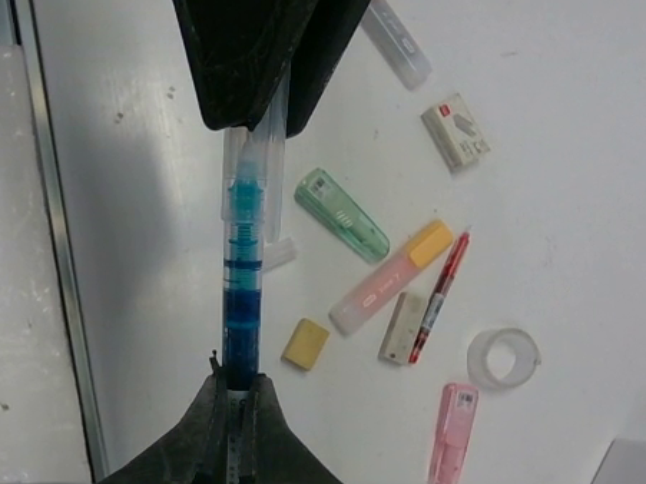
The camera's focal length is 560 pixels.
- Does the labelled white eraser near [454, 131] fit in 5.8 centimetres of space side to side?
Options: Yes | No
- Yes
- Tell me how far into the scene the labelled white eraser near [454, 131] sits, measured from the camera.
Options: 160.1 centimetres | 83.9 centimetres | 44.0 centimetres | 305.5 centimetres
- 44.0 centimetres
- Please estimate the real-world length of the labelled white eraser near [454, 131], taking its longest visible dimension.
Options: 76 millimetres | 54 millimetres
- 54 millimetres
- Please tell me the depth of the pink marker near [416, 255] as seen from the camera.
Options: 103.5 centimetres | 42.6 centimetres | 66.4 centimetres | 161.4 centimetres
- 42.6 centimetres
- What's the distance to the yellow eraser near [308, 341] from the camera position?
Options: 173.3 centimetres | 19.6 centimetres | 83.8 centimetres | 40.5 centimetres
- 40.5 centimetres
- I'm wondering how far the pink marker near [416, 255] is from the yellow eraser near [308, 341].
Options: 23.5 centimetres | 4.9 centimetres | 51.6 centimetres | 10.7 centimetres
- 10.7 centimetres
